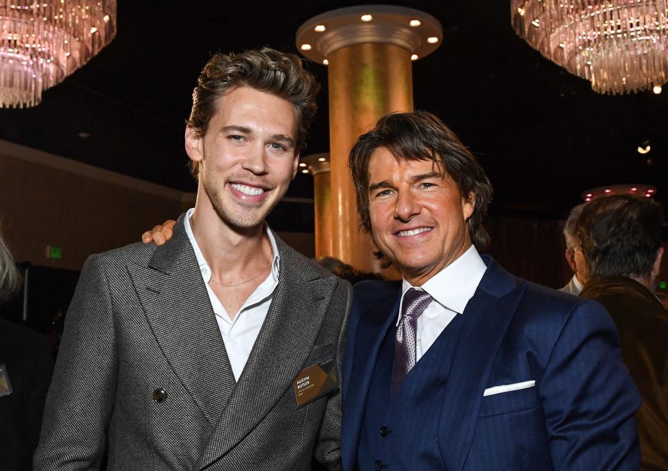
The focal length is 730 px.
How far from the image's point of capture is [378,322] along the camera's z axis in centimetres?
202

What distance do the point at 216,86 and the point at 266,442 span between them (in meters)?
0.99

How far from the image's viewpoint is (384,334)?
1.95m

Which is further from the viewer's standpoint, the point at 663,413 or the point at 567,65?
the point at 567,65

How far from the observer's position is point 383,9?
600 cm

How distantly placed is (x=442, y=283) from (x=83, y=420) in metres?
0.94

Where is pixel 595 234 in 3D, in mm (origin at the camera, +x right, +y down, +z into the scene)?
(955, -3, 2684)

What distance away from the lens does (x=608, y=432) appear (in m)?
1.55

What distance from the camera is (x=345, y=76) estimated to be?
6.09m

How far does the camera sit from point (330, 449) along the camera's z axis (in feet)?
6.87

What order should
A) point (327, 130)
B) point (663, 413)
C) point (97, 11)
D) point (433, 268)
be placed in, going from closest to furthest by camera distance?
1. point (433, 268)
2. point (663, 413)
3. point (97, 11)
4. point (327, 130)

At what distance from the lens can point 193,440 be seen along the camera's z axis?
178 centimetres

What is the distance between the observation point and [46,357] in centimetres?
223

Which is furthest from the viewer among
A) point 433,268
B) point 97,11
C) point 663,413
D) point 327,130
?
point 327,130

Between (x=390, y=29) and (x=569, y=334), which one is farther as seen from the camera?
(x=390, y=29)

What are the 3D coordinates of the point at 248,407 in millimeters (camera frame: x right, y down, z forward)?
(-213, 426, 1821)

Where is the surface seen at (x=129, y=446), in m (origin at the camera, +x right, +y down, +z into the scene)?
(-0.49, 0.51, 1.77)

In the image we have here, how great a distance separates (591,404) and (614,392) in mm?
63

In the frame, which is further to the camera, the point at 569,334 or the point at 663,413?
the point at 663,413

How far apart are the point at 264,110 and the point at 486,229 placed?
726 mm

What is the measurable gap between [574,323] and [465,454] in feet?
1.21

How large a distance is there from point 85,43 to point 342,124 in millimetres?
2071

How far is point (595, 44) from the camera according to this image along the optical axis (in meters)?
5.05
